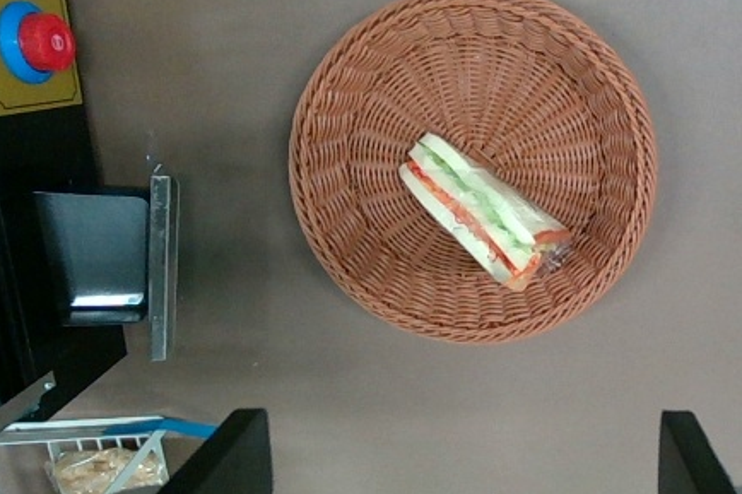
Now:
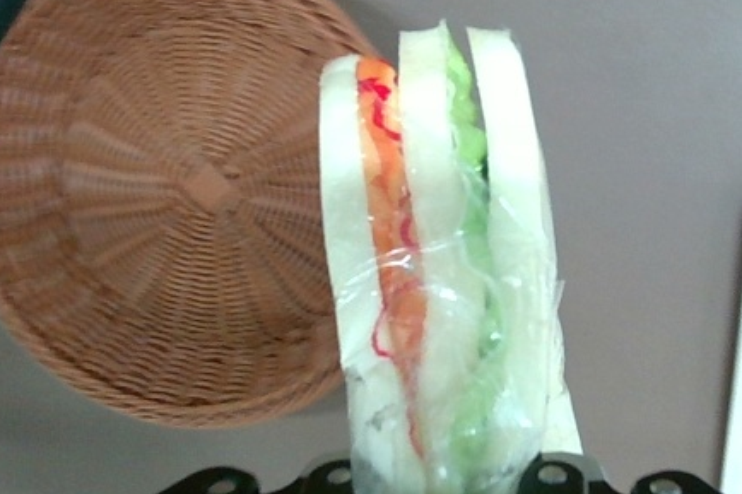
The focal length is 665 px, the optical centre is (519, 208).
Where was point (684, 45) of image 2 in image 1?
out of view
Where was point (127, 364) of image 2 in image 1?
[428, 304]
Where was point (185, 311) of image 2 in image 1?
[460, 261]
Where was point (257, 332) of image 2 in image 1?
hidden
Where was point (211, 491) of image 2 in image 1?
on the gripper
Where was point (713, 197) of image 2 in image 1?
out of view
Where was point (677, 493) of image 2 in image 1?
on the gripper
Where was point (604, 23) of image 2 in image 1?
out of view
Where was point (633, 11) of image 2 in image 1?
out of view
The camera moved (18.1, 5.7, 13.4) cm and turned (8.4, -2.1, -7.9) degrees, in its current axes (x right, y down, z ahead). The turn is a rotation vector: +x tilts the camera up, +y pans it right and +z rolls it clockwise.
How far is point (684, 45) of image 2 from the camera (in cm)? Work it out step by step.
Match in image 1: out of view, so can't triangulate
Depth by eye ≈ 41.7 cm
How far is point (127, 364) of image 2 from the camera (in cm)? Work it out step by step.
Match in image 1: (428, 304)
Lens distortion: small
With the camera's turn undone = (428, 304) rotated by (-8.4, 2.1, 7.9) degrees = (431, 393)
Shift in x = 431 − 127 = 304 px
Pixels from centre = 431 − 519 = -88 px
Depth = (focal length × move right − pixels from centre × move ahead) / shift = (665 × 18.1 − (-88) × 13.4) / 304 = (12036.5 − (-1179.2)) / 304 = 13215.7 / 304 = 43.5 cm
